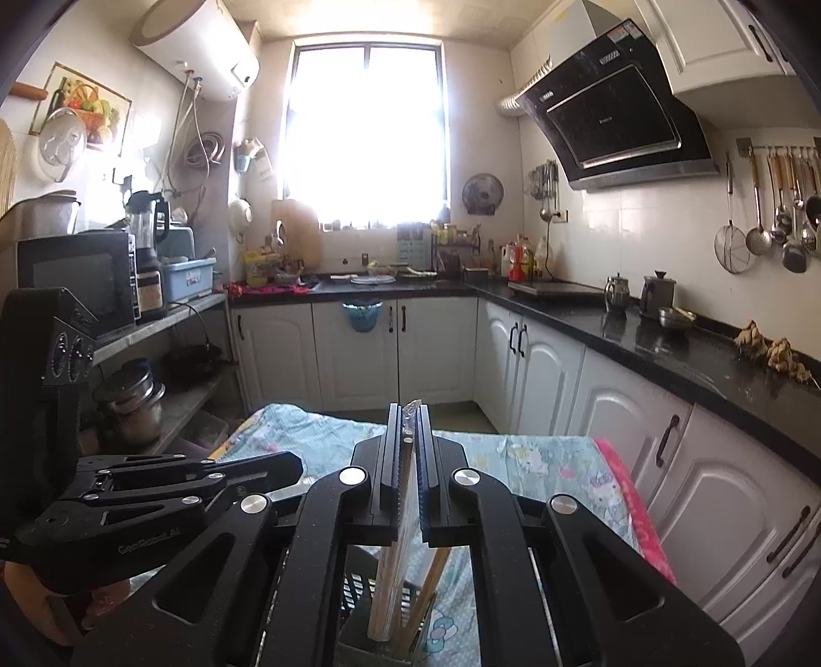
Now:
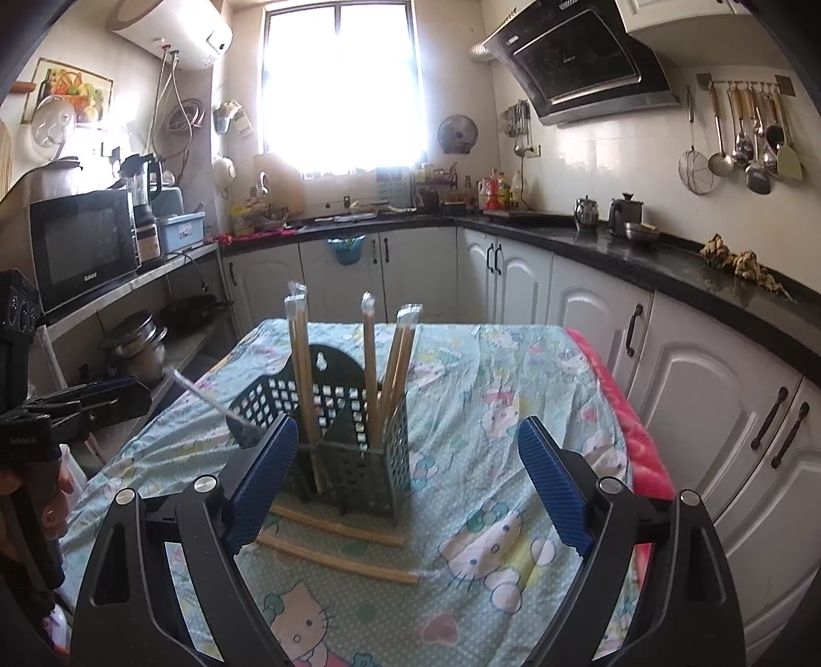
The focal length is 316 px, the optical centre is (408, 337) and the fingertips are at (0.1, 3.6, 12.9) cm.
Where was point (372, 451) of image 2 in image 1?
[396, 661]
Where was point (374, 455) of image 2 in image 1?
[397, 664]
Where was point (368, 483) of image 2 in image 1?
out of view
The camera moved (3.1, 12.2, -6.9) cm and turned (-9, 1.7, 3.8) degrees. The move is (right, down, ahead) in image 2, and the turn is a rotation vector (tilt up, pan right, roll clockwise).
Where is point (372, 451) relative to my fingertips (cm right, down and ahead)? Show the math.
In image 1: (396, 661)
Lens distortion: too large to triangulate
Depth by eye ~ 24.2 cm
Right of the camera ~ -2.9 cm
Down from the camera ~ 9.2 cm
From the fingertips = (right, down, depth) - fingertips = (-2.9, 9.2, 24.2) - (0.1, 3.6, 12.9) = (-3.0, 5.6, 11.3) cm
If I closed now, would that point be between the fingertips? no
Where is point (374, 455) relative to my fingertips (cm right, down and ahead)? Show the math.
In image 1: (397, 664)
Lens distortion: too large to triangulate
Depth by eye ~ 24.3 cm
Right of the camera ~ -2.7 cm
Down from the camera ~ 9.6 cm
From the fingertips = (right, down, depth) - fingertips = (-2.7, 9.6, 24.3) - (0.1, 3.6, 12.9) = (-2.8, 6.0, 11.4) cm
If I closed now, would that point be between the fingertips? no
